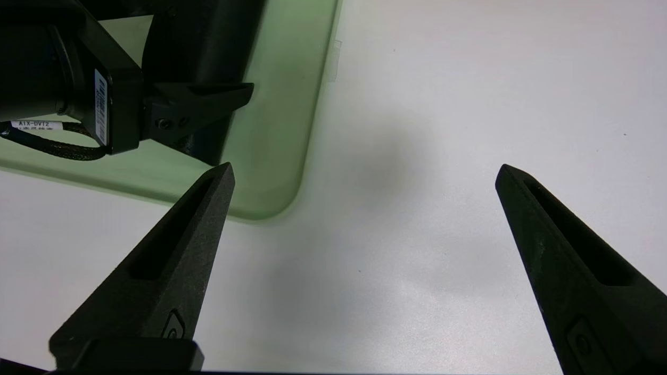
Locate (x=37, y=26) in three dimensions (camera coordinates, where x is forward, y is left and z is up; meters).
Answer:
(0.149, 0.128, 0.070)

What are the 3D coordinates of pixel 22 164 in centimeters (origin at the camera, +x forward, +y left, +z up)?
(26.5, 24.1, 1.8)

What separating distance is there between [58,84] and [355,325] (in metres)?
0.218

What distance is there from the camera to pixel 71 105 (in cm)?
17.1

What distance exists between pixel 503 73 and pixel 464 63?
0.027 m

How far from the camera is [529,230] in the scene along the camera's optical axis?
9.3 cm

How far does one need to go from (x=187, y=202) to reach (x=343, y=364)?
0.624 ft

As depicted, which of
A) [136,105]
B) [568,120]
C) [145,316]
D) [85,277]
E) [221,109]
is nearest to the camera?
[145,316]

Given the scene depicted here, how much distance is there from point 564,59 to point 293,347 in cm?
27.3

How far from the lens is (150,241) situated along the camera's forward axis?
80 mm

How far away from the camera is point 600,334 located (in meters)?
0.066

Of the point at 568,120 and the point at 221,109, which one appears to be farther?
the point at 568,120

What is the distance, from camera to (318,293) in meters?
0.241

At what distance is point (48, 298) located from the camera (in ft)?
0.851

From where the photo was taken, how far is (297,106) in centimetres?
24.9

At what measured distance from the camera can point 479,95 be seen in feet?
0.783

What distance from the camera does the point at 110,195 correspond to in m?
0.259

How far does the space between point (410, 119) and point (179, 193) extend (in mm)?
175

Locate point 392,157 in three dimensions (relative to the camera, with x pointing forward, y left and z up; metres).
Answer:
(0.242, -0.041, 0.021)

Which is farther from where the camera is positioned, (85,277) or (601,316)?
(85,277)

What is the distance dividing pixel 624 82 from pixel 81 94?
0.326m

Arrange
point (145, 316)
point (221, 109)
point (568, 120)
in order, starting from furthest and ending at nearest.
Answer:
1. point (568, 120)
2. point (221, 109)
3. point (145, 316)

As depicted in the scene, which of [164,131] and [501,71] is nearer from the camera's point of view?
[164,131]
